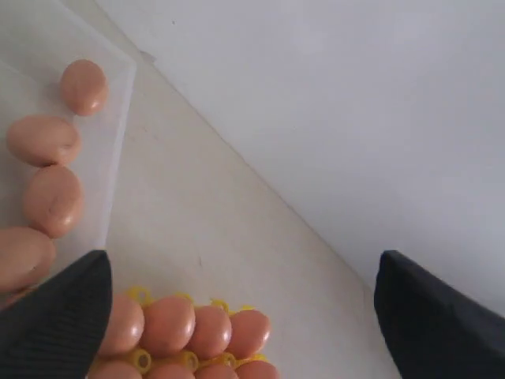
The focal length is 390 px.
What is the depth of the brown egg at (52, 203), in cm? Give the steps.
Real size: about 5.4 cm
Endpoints: (37, 229), (71, 172)
Size in the image = sqrt((71 - 37)^2 + (229 - 172)^2) = 66 px
Depth = focal length * real size / size in the image = 390 * 5.4 / 66 = 31.9 cm
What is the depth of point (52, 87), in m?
0.390
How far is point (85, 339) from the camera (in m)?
0.096
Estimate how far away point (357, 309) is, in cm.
71.2
